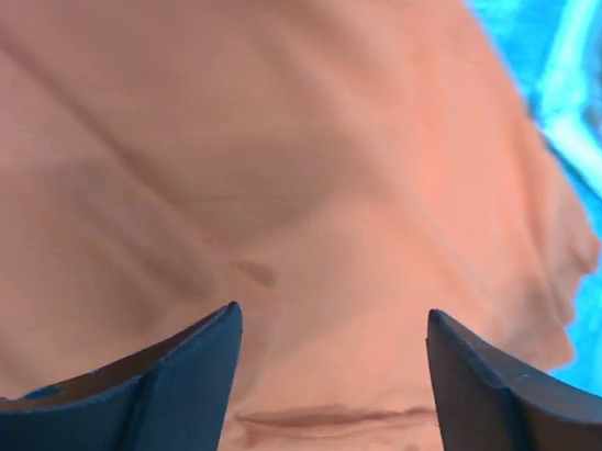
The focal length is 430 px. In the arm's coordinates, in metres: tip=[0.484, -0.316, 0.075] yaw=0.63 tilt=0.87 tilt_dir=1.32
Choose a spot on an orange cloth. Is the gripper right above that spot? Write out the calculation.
Orange cloth: at (333, 165)
Spot straight below the gripper: (250, 270)
Offset right in the image: about 0.046 m
Offset up in the image: about 0.042 m
Image right, in the arm's axes = (cos(yaw), sin(yaw)) = (cos(0.63), sin(0.63)) = (0.808, 0.589)
Image up, in the arm's axes = (-sin(yaw), cos(yaw)) = (-0.589, 0.808)
Move = offset right * image right + offset up * image up = 0.046 * (0.808, 0.589) + 0.042 * (-0.589, 0.808) = (0.012, 0.061) m
Goal = tip + move = (0.484, -0.316) + (0.012, 0.061) = (0.496, -0.255) m
Length of the move = sqrt(0.012^2 + 0.061^2) = 0.062 m
Lined up (within 0.02 m)? 0.062 >= 0.02, so no
